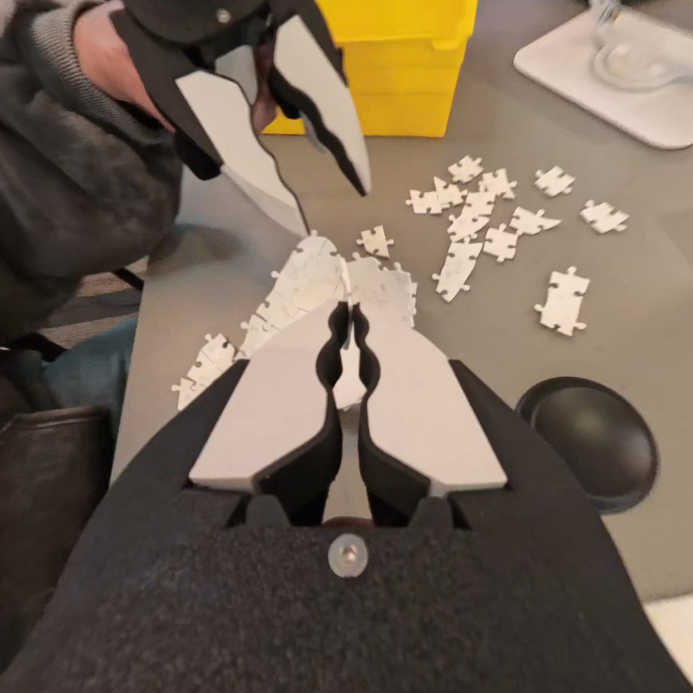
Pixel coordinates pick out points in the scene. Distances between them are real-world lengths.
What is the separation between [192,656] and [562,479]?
0.219 feet

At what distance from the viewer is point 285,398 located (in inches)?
3.24

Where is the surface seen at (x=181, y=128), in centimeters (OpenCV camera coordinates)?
(-8.1, -10.8, 15.4)

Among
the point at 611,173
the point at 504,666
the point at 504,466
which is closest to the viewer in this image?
the point at 504,666

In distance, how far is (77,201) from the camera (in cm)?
27.1

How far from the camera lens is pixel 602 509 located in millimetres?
209

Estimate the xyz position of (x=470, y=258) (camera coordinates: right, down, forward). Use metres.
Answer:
(0.115, -0.083, 0.294)

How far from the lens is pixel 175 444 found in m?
0.07

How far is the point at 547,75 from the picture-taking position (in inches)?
14.17

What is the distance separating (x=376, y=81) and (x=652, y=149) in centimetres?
28.4

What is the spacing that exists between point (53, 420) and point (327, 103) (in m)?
0.39

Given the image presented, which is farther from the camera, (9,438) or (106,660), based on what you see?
(9,438)

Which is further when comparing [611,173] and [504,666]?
[611,173]

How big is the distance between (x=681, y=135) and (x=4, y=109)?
1.890 ft

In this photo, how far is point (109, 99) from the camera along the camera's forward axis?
0.712 feet

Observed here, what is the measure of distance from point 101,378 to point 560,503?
46.6 centimetres

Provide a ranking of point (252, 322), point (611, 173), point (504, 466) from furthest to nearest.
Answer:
point (611, 173), point (252, 322), point (504, 466)

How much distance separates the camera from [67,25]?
193 mm

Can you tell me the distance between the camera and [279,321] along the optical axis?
0.25m

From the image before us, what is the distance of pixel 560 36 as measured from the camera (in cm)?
38.1

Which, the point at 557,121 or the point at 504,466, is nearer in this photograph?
the point at 504,466

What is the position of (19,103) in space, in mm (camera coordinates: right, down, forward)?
(-224, -167, 216)

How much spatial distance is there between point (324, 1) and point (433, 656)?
60.9 centimetres
